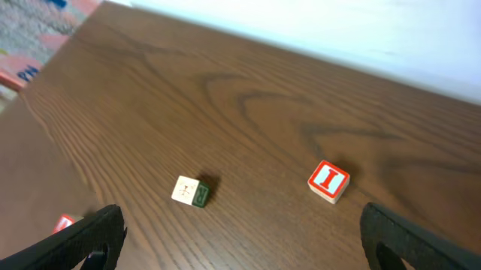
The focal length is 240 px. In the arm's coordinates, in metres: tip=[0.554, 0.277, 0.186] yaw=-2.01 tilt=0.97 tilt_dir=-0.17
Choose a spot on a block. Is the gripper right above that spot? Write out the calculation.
Block: pixel (328, 182)
Spot straight below the gripper: (305, 249)
Gap right in the image ≈ 0.032 m
Gap up in the image ≈ 0.058 m
Image right, in the arm's axes = (cos(yaw), sin(yaw)) = (cos(-2.01), sin(-2.01)) = (-0.425, -0.905)
Image up, in the arm's axes = (-sin(yaw), cos(yaw)) = (0.905, -0.425)
Move = gap right · image right + gap up · image up = 0.032 · (-0.425, -0.905) + 0.058 · (0.905, -0.425) = (0.039, -0.054) m
New position = tip + move = (0.554, 0.277) + (0.039, -0.054) = (0.593, 0.223) m
Distance to move = √(0.039² + (-0.054)²) = 0.067 m
Lined up (within 0.02 m)? 0.067 ≥ 0.02, so no
